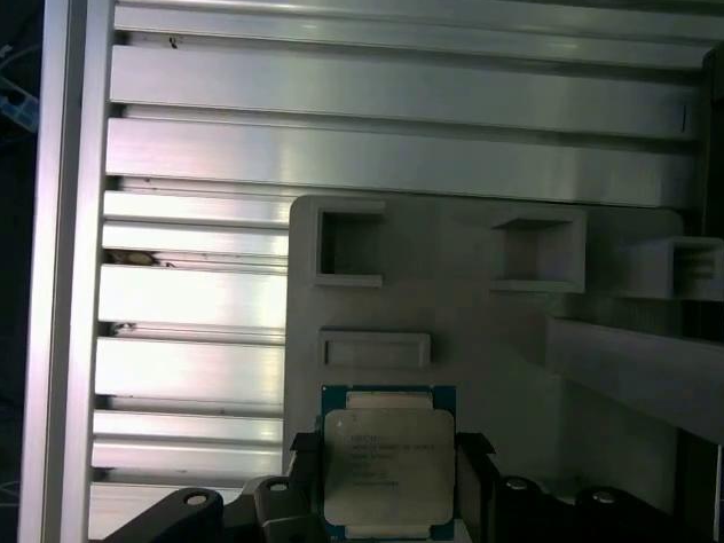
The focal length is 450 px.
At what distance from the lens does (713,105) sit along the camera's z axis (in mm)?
239

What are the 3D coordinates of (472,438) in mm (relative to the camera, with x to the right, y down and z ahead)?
(35, 53, 143)

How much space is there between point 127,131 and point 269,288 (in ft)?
0.38

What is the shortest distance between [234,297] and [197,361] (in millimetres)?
40

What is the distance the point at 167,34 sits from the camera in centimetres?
24.7

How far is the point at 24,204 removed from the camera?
1.03 metres

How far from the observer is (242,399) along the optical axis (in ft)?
0.81

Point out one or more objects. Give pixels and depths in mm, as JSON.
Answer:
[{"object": "cpu", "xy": [388, 470], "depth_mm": 140}, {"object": "grey plastic tray", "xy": [477, 328], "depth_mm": 244}]

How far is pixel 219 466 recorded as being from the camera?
24.6 centimetres

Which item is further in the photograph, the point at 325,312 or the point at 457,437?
the point at 325,312

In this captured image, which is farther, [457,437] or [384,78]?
[384,78]

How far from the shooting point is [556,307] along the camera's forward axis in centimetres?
24.5

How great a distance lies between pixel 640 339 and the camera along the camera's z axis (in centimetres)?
17.0

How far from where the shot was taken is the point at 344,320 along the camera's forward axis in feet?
0.79

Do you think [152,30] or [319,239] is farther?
[152,30]

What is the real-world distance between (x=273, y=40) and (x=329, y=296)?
0.14 m

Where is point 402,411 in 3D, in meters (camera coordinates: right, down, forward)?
(0.013, 0.045, 0.146)

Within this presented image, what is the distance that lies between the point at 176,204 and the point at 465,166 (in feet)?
0.52
